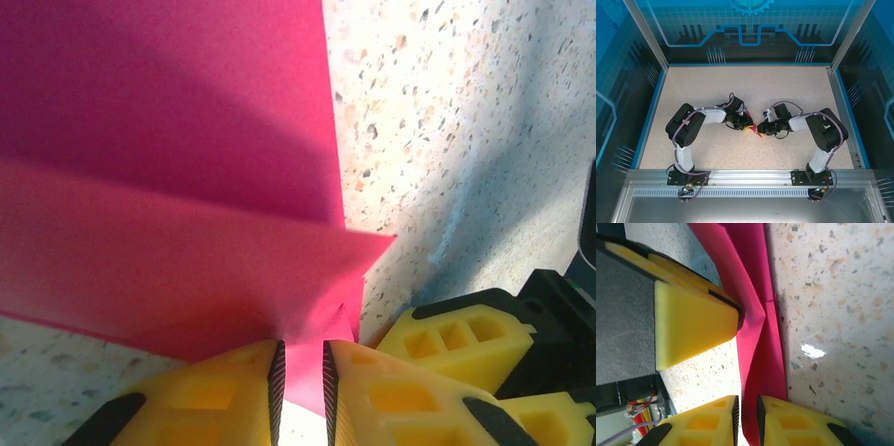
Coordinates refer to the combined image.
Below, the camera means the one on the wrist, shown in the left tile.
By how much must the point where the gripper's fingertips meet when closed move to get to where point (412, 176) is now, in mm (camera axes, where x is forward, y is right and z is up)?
(12, 32, 48)

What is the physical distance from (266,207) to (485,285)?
7.68 inches

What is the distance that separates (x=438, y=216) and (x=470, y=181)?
2.1cm

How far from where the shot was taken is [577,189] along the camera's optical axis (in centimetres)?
29.1

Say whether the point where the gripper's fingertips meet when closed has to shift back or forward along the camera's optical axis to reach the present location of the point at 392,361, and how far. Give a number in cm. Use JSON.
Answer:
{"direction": "back", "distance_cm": 1.7}

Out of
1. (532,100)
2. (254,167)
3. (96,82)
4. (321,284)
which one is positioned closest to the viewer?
(96,82)

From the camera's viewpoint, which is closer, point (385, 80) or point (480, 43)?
point (385, 80)

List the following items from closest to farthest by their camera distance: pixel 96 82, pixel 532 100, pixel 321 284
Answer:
pixel 96 82 < pixel 321 284 < pixel 532 100

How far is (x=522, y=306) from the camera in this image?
130 mm

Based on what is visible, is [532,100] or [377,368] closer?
[377,368]

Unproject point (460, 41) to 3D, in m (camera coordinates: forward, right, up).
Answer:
(0.092, 0.042, 0.047)

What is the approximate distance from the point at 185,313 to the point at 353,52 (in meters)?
0.059

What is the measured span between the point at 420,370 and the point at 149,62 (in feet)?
0.233

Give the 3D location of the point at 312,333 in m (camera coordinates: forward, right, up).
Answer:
(0.099, 0.004, -0.030)

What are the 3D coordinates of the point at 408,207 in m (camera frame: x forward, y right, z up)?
(0.111, 0.034, 0.005)

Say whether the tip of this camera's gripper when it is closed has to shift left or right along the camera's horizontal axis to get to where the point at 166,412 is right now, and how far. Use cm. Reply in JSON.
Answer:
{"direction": "left", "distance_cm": 2.3}

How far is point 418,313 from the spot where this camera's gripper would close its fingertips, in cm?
6.2

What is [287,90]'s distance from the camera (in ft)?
0.208

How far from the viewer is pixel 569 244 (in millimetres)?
400

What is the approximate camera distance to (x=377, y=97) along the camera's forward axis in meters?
0.080

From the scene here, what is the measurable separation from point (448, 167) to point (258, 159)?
0.078 m

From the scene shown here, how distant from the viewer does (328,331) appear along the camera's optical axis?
0.103 metres

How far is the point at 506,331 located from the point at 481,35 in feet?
0.308

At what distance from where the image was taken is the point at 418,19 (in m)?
0.078

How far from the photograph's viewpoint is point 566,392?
103mm

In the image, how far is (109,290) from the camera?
56 millimetres

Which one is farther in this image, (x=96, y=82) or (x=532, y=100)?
(x=532, y=100)
